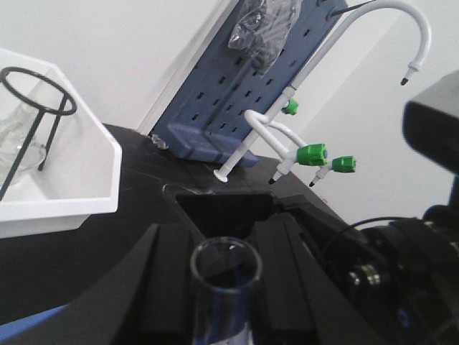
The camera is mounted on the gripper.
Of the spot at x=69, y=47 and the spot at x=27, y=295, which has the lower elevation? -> The spot at x=27, y=295 is lower.
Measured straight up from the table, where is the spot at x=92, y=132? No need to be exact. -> It's 104 mm up.
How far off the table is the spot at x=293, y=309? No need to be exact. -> Its height is 257 mm.
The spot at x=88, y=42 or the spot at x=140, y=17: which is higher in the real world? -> The spot at x=140, y=17 is higher.
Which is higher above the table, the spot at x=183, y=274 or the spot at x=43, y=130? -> It's the spot at x=183, y=274.
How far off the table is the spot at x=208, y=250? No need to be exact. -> Its height is 245 mm.
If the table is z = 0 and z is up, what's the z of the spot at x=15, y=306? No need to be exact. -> Its height is 0 mm.
